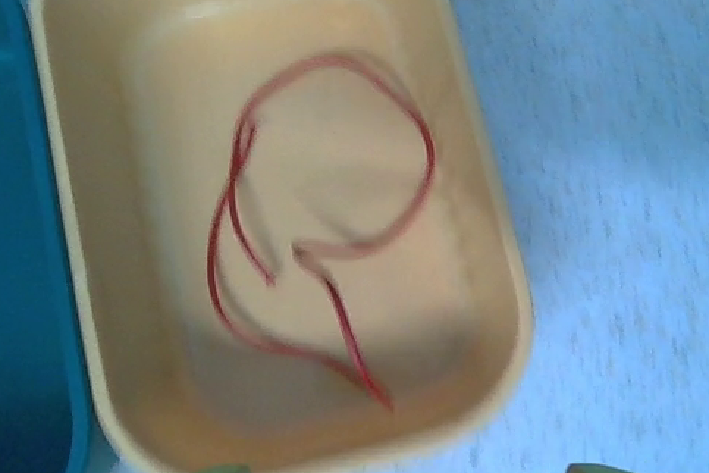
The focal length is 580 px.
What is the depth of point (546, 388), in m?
0.276
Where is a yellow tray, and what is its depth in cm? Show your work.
Position in the image: (501, 216)
Edge pixels: (65, 225), (491, 154)
Size in pixels = √((491 − 65)² + (225 − 154)²) = 432 px
Real size ≈ 16.3 cm
Depth = focal length × real size / size in pixels = 580 × 16.3 / 432 = 21.9 cm
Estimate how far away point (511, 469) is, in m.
0.270
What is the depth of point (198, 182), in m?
0.279
